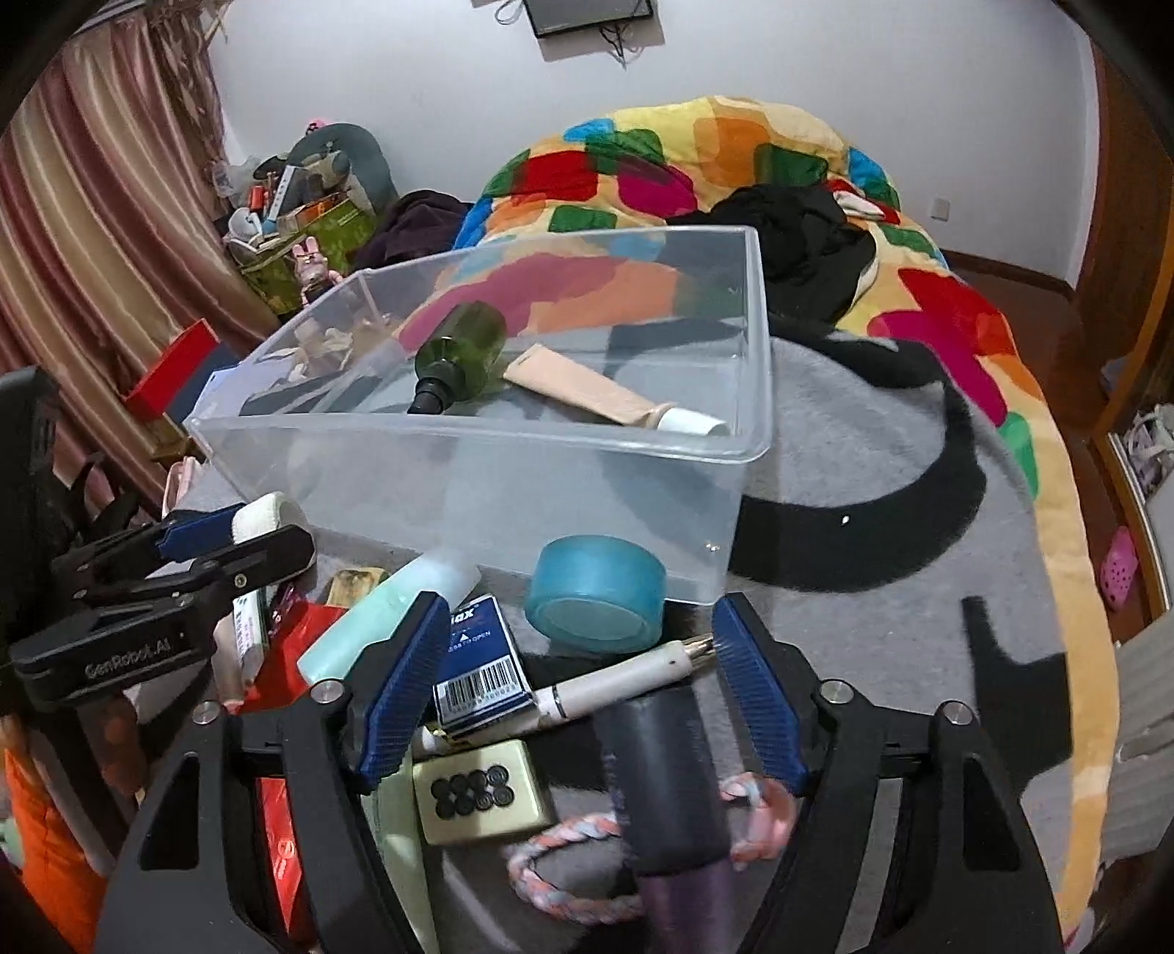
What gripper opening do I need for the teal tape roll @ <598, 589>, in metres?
0.04m
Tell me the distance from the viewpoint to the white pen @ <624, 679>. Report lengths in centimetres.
12cm
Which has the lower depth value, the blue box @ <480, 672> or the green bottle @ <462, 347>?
the blue box
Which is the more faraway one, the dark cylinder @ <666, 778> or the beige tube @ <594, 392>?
the beige tube
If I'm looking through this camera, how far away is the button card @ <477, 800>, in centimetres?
9cm
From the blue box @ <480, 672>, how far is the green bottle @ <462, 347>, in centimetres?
16cm
